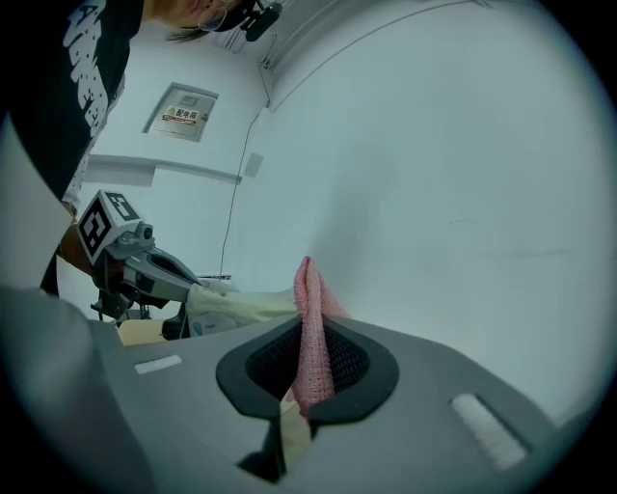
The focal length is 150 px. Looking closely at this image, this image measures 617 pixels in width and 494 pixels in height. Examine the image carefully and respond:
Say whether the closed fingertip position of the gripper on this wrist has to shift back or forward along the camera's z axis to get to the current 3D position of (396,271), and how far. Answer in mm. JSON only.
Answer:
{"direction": "forward", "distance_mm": 225}

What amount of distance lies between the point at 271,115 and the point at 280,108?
6.10 inches

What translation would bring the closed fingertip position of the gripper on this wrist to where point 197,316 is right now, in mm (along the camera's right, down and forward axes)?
(-118, 30, 22)

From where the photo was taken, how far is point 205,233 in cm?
92.7

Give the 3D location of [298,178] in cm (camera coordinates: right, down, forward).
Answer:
(-5.2, -30.3, 66.0)

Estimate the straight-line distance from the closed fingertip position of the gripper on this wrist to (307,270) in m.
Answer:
0.035

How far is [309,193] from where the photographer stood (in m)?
0.599

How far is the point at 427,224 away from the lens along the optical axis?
281 mm

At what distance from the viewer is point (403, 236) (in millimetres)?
324

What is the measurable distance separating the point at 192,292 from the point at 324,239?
440 millimetres

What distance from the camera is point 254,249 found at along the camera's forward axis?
92.9 centimetres

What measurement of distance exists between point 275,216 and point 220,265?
24.58 inches

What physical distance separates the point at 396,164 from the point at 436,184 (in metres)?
0.122

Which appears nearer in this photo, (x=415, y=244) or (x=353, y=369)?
(x=353, y=369)

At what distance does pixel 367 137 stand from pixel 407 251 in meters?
0.380

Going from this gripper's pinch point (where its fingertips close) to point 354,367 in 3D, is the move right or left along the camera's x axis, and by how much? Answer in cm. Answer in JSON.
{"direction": "right", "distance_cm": 3.0}

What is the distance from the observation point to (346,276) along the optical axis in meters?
0.447

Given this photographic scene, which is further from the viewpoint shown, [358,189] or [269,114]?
[269,114]

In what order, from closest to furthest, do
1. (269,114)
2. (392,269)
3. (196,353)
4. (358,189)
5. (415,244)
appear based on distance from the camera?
(196,353) → (415,244) → (392,269) → (358,189) → (269,114)

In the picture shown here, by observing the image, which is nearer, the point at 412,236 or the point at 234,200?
the point at 412,236

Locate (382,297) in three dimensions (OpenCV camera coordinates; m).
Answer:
(0.196, 0.148, 0.354)

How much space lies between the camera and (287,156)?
0.743 metres

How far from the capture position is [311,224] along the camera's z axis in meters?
0.579

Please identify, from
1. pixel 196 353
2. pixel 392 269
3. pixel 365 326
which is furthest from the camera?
pixel 392 269

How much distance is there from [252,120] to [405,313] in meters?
1.612

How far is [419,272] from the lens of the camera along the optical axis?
0.289 meters

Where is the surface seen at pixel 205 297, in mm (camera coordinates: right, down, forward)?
(-116, 62, 137)
